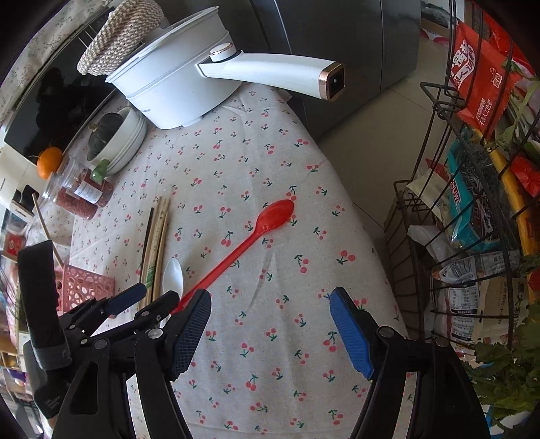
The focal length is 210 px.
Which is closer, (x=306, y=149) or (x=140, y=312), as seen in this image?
(x=140, y=312)

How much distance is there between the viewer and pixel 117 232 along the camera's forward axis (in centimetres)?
29.3

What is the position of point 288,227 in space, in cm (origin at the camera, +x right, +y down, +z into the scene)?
(1.7, -1.0, 20.9)

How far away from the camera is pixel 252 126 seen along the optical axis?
273mm

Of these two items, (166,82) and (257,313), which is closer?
(257,313)

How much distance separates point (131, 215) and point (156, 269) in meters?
0.132

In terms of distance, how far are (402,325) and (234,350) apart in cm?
16.5

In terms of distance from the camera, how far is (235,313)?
19.6 centimetres

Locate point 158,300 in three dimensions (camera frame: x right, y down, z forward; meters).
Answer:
(-0.103, 0.058, 0.164)

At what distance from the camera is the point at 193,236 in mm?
241

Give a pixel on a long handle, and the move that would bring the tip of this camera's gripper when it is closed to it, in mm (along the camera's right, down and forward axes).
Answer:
(280, 71), offset (7, -199, 27)

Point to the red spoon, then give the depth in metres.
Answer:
(255,233), 0.216 metres

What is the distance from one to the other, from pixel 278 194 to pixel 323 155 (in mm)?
77

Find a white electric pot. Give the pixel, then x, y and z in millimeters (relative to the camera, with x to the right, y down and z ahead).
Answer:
(175, 87), at (-146, -228, 230)

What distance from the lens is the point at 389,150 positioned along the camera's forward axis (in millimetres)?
531

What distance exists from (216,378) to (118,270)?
0.229 meters

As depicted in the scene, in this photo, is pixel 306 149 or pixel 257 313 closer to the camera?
pixel 257 313

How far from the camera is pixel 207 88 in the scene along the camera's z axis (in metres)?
0.259

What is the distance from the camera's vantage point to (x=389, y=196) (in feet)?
1.638

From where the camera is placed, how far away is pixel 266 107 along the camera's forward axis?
0.280 m
